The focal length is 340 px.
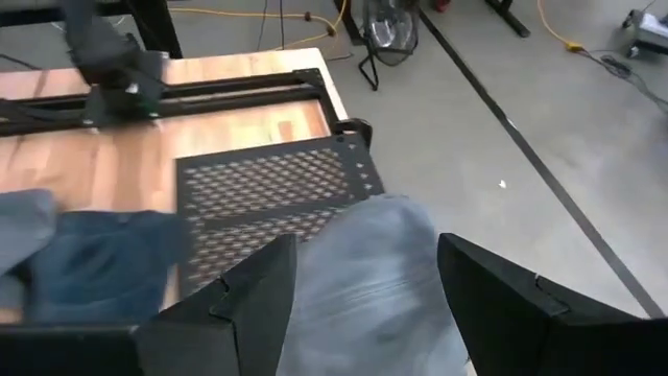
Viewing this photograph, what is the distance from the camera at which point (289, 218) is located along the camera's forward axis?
0.359 m

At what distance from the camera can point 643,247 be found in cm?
156.9

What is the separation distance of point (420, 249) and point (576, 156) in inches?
81.95

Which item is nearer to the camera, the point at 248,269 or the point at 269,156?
the point at 248,269

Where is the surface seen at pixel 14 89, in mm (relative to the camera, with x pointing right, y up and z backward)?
(-629, 191, -646)

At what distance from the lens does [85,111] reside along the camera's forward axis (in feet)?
1.963

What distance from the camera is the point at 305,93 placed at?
692 millimetres

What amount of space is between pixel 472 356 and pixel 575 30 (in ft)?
11.579

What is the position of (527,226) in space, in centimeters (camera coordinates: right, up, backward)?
(87.7, -17.6, -157.5)

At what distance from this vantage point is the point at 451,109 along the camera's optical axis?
203.0 centimetres

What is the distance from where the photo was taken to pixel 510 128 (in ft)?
6.488

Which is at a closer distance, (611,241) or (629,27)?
(611,241)

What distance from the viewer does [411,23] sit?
83.63 inches

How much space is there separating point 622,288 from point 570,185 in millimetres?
551

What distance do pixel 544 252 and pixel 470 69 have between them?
1361mm

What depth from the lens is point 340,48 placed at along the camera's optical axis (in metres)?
2.305

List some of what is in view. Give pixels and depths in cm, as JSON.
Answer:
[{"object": "cap", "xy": [365, 282], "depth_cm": 25.4}]

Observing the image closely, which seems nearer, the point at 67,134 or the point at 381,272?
the point at 381,272
